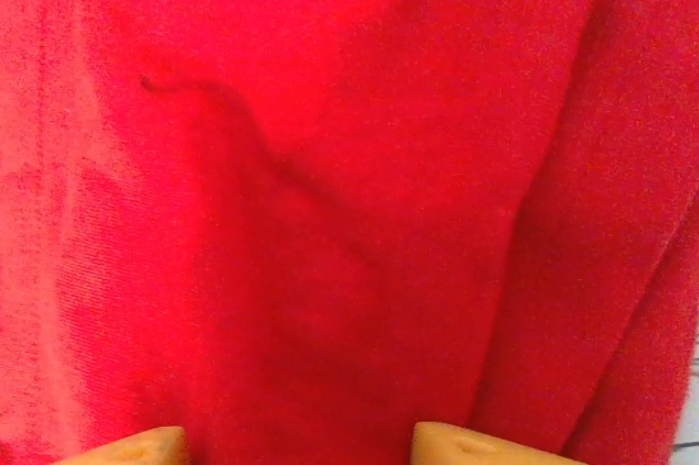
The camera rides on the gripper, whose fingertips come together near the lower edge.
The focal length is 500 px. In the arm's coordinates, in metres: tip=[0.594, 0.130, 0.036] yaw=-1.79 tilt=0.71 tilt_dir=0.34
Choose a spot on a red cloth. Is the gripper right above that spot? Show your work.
Red cloth: at (306, 204)
Spot straight below the gripper: (332, 431)
Gap right in the image ~ -0.002 m
Gap up in the image ~ 0.049 m
Image right, in the arm's axes = (cos(yaw), sin(yaw)) = (cos(-1.79), sin(-1.79)) = (-0.217, -0.976)
Image up, in the arm's axes = (-sin(yaw), cos(yaw)) = (0.976, -0.217)
Move = gap right * image right + gap up * image up = -0.002 * (-0.217, -0.976) + 0.049 * (0.976, -0.217) = (0.048, -0.009) m
Goal = tip + move = (0.594, 0.130) + (0.048, -0.009) = (0.642, 0.121) m
Distance to move = sqrt(0.048**2 + (-0.009)**2) = 0.049 m
Lined up (within 0.02 m)? 0.049 >= 0.02, so no
